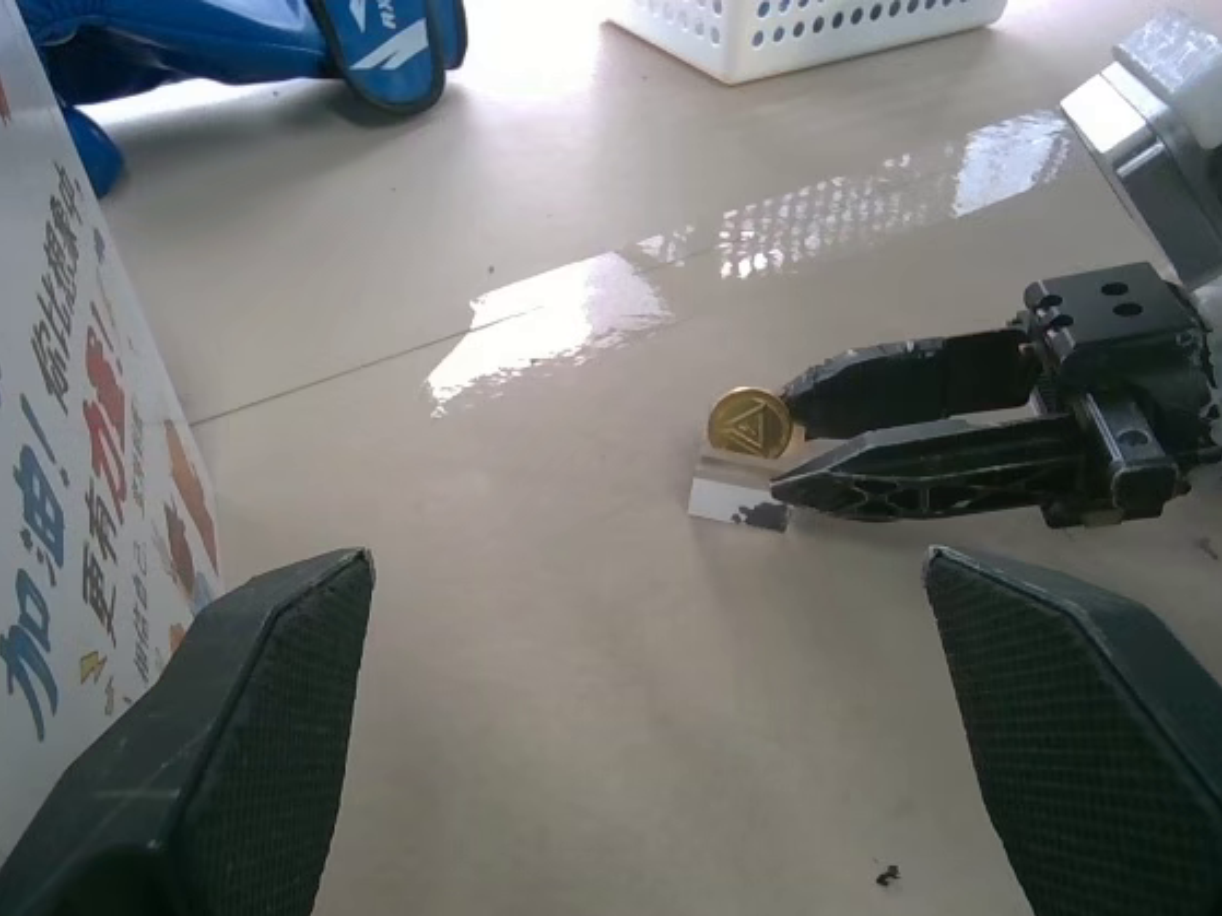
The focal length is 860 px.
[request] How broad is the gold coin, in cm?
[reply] 2.6 cm
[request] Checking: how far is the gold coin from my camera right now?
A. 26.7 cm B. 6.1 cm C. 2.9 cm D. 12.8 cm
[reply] A.
